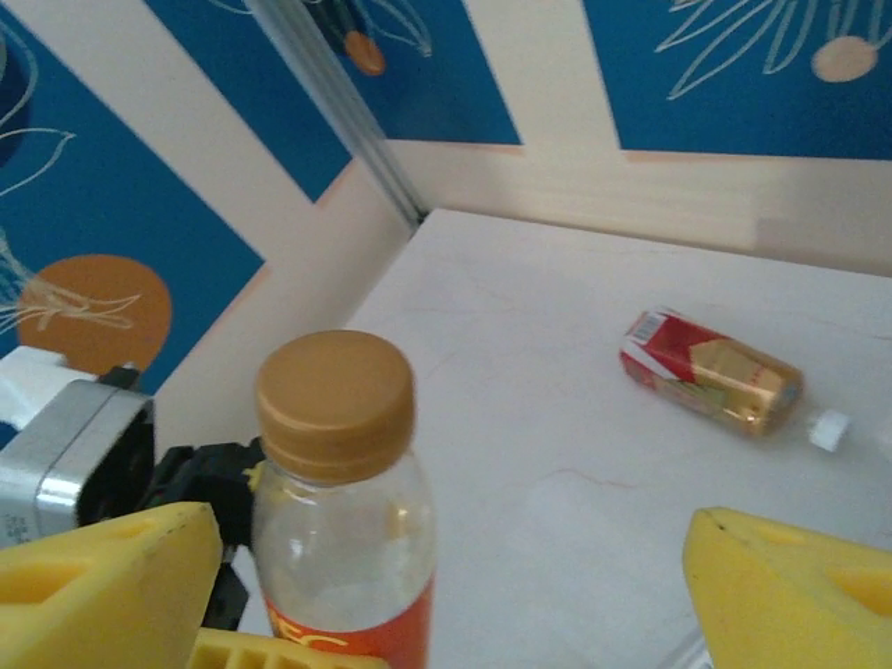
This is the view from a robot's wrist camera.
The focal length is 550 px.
(1) Should a claim that the red-and-gold bottle @ <711, 368> takes up more space than the tan cap @ <336, 397> be corrected?
Solution: no
(2) If you tore the picture into two strips with a vertical tear separating the tan cap @ <336, 397> from the red-and-gold bottle @ <711, 368>, which strip would the tan cap @ <336, 397> be on, the right or left strip?
Solution: left
(3) If the tan cap @ <336, 397> is handed over to where the red-and-gold bottle @ <711, 368> sits, which way does it travel in the image, right or left?
Solution: right
(4) If a camera's view just spans the red-and-gold bottle @ <711, 368>, would the tan cap @ <336, 397> at that same distance fit inside it too?
Solution: yes
